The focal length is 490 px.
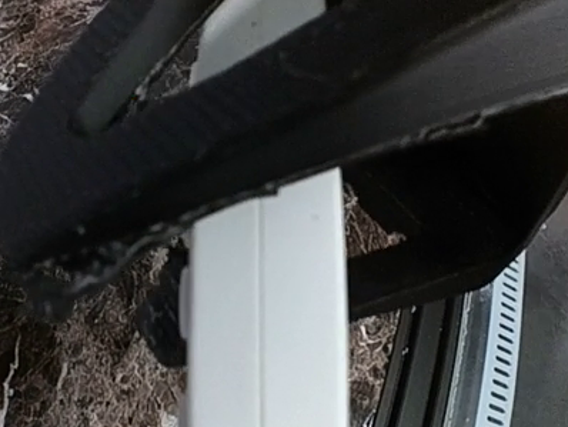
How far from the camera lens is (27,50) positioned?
389mm

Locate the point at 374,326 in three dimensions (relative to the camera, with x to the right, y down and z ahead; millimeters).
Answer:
(69, 84, 357)

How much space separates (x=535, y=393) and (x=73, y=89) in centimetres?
44.1

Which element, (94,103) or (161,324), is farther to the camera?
(161,324)

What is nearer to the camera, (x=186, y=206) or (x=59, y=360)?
(x=186, y=206)

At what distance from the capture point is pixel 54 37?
1.332 ft

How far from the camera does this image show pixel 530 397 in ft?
1.216

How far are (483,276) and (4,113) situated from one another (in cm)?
37.8

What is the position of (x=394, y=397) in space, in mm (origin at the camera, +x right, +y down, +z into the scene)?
(83, 135, 339)

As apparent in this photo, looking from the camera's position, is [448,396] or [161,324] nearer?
[161,324]

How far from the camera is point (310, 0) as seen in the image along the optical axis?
7.6 cm

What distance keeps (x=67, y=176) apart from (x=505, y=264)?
0.294 ft

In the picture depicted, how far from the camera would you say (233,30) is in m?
0.072

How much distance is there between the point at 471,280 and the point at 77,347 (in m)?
0.257

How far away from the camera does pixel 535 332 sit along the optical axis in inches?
16.13

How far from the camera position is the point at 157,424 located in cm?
27.2

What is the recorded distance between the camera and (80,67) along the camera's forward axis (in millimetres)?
56

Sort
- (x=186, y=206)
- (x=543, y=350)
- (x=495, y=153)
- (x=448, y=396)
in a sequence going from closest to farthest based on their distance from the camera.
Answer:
(x=186, y=206), (x=495, y=153), (x=448, y=396), (x=543, y=350)

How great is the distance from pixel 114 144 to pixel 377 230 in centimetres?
37.0

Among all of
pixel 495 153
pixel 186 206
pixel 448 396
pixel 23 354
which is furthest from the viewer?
pixel 448 396

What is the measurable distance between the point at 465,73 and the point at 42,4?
50.2 cm

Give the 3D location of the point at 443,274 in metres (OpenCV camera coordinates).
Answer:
(0.032, 0.012, 0.094)

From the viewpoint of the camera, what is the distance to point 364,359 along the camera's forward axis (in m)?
0.341
